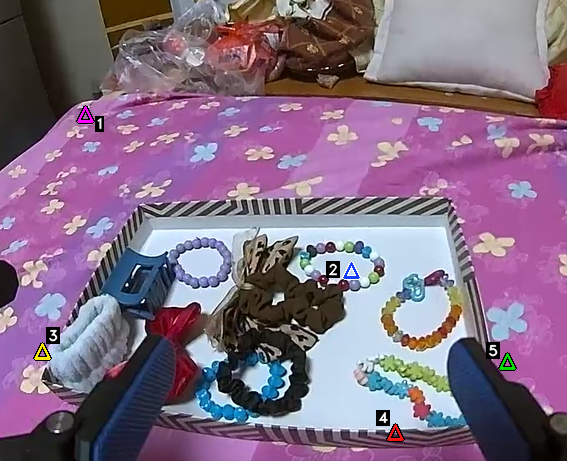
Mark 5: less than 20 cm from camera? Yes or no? no
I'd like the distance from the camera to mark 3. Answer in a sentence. The depth is 32.6 cm.
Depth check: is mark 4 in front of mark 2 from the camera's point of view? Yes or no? yes
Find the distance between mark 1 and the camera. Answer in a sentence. It's 77.5 cm away.
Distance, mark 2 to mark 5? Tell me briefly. Best guess: 15.9 cm.
